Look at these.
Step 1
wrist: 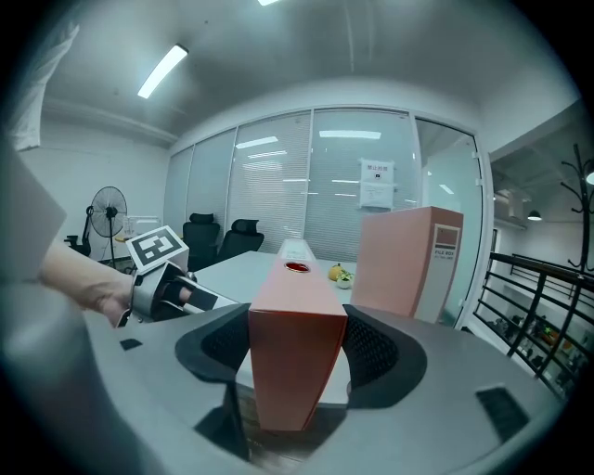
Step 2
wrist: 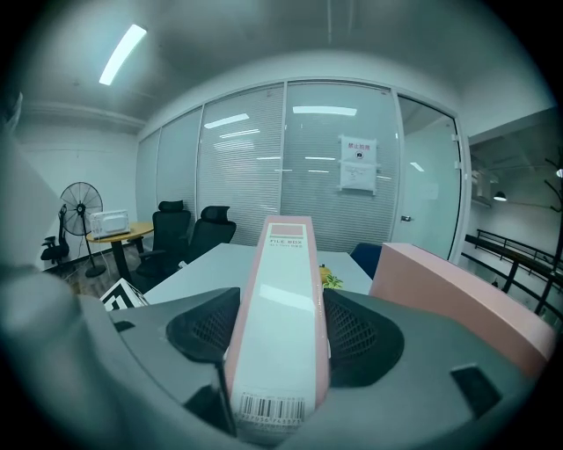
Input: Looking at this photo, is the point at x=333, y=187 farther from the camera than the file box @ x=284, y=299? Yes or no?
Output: yes
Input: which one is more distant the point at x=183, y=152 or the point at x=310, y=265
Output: the point at x=183, y=152
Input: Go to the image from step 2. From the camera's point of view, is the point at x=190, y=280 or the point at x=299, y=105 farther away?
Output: the point at x=299, y=105
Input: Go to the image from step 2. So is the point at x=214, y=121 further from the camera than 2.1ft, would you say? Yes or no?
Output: yes
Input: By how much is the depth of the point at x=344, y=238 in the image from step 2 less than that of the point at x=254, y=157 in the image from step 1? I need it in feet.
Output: 1.5ft
